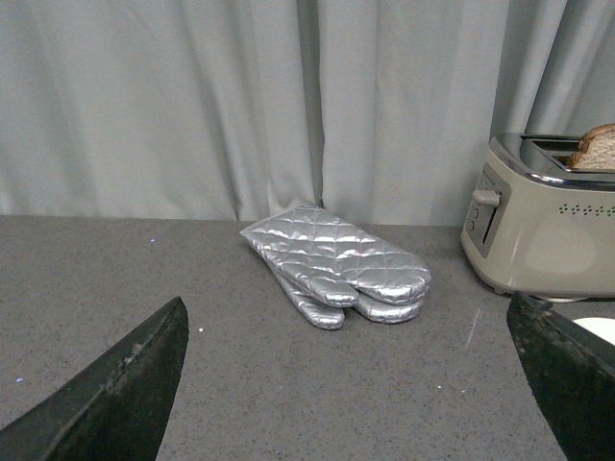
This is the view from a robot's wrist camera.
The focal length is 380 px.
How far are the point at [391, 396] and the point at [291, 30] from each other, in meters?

0.469 m.

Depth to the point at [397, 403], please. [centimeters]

39.0 cm.

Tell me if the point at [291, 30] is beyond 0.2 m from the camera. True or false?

True.

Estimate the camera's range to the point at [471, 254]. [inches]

22.3 in.

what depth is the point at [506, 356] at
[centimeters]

44.6 cm.

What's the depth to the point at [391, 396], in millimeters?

397 mm.

